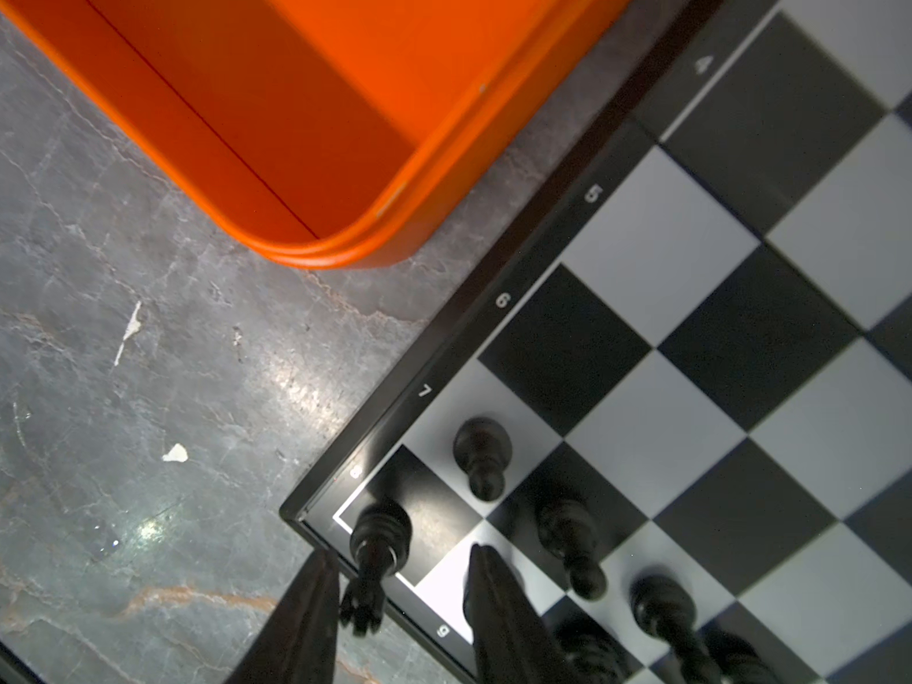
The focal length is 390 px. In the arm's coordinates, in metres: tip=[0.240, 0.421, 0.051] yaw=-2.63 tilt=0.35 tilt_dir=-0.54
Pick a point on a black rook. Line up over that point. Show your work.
Black rook: at (380, 535)
Spot straight below the gripper: (409, 515)
Offset right in the picture ≈ -0.008 m
Offset up in the picture ≈ -0.002 m
Picture right, in the arm's axes = (cos(yaw), sin(yaw)) = (cos(-2.63), sin(-2.63)) = (-0.872, -0.490)
Picture up, in the arm's axes = (-sin(yaw), cos(yaw)) = (0.490, -0.872)
Move = offset right * picture right + offset up * picture up = -0.008 * (-0.872, -0.490) + (-0.002) * (0.490, -0.872) = (0.006, 0.006) m
Goal = tip + move = (0.240, 0.421) + (0.006, 0.006) = (0.246, 0.427) m
Length of the move = sqrt(0.006^2 + 0.006^2) = 0.008 m
Lined up before the move (within 0.02 m)? 0.008 < 0.02, so yes
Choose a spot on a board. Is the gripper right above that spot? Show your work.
Board: at (657, 240)
Spot straight below the gripper: (409, 515)
Offset right in the picture ≈ 0.060 m
Offset up in the picture ≈ 0.073 m
Picture right, in the arm's axes = (cos(yaw), sin(yaw)) = (cos(-2.63), sin(-2.63)) = (-0.872, -0.490)
Picture up, in the arm's axes = (-sin(yaw), cos(yaw)) = (0.490, -0.872)
Move = offset right * picture right + offset up * picture up = 0.060 * (-0.872, -0.490) + 0.073 * (0.490, -0.872) = (-0.017, -0.093) m
Goal = tip + move = (0.240, 0.421) + (-0.017, -0.093) = (0.223, 0.328) m
Length of the move = sqrt((-0.017)^2 + (-0.093)^2) = 0.095 m
Lined up (within 0.02 m)? 0.095 >= 0.02, so no
